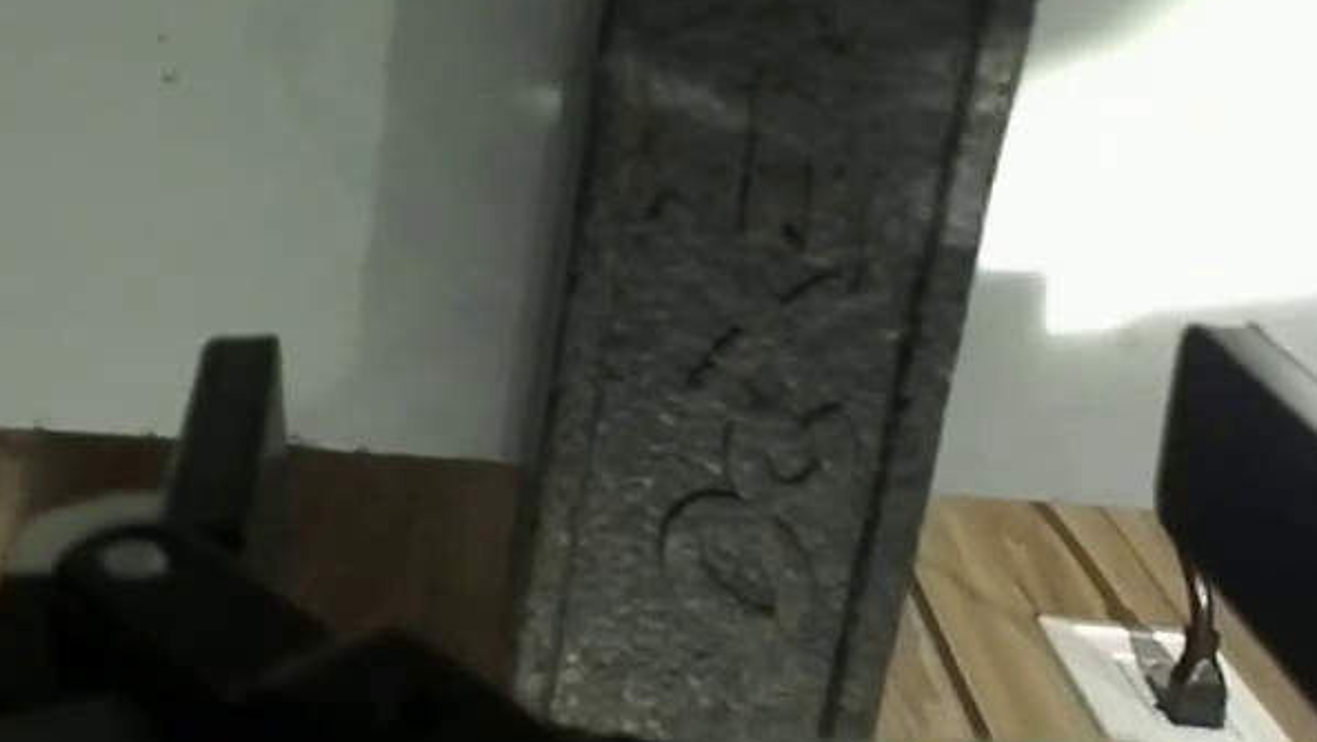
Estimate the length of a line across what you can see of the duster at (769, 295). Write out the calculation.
Physical size: about 5.3 cm
Edge pixels: (556, 260), (960, 327)
Apparent size = sqrt((960 - 556)^2 + (327 - 260)^2) = 410 px
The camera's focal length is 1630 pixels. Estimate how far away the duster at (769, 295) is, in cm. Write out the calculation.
Depth = focal length * physical size / apparent size = 1630 * 5.3 / 410 = 21.1 cm
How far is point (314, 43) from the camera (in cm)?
23.3
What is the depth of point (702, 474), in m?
0.224
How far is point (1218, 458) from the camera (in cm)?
15.1
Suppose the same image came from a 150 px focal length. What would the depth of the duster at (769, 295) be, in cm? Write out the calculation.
Depth = focal length * physical size / apparent size = 150 * 5.3 / 410 = 1.9 cm
